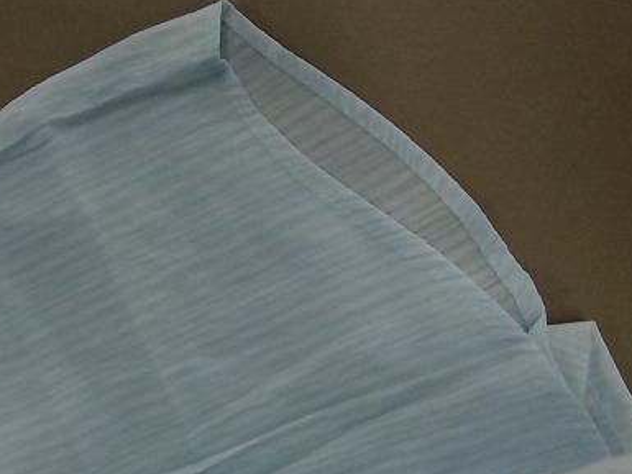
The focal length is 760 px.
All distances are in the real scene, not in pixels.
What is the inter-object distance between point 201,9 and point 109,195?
78 millimetres

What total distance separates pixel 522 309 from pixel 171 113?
149 millimetres

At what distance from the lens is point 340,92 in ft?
0.93

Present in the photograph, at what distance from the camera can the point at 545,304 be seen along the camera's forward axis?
28.7cm

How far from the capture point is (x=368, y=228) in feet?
0.94

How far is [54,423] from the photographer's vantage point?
295 mm

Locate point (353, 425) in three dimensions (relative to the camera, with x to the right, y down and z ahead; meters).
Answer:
(0.014, 0.072, 0.290)

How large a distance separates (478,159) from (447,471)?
11.7 centimetres

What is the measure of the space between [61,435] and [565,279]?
0.20 m

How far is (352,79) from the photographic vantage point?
0.29m

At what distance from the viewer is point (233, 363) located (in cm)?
29.1

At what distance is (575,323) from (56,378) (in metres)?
0.20

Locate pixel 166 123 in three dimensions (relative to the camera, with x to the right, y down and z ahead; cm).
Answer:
(-5.7, -4.3, 28.6)

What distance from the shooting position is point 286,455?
291 millimetres

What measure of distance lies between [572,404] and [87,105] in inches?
8.37

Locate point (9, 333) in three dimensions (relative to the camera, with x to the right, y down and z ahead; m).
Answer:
(-0.124, 0.039, 0.295)

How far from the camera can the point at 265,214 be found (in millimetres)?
288

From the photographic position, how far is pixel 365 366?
0.942 feet
